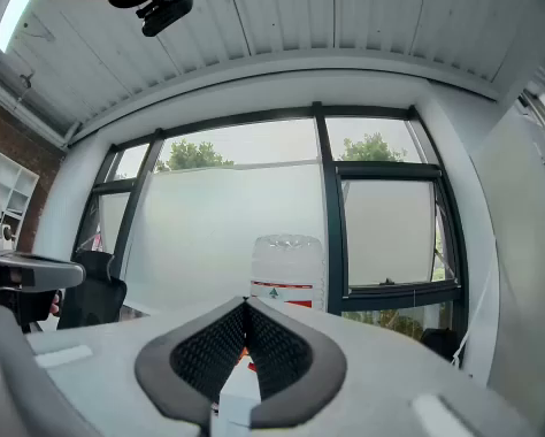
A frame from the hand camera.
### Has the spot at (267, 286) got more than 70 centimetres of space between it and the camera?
No

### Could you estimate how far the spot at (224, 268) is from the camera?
111.1 centimetres

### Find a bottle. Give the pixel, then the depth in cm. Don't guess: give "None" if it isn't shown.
(288, 273), 49.2 centimetres

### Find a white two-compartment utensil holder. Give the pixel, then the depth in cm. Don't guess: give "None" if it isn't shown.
None

